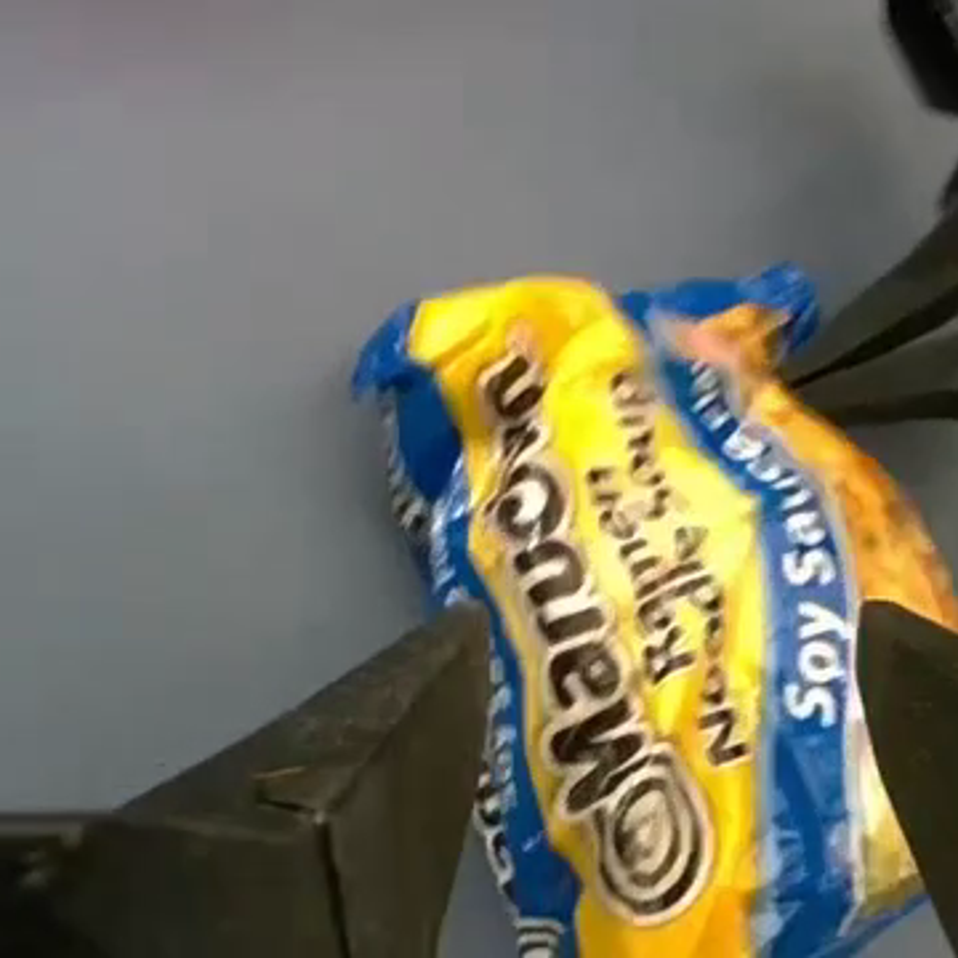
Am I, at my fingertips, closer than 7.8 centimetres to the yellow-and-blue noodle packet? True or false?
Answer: true
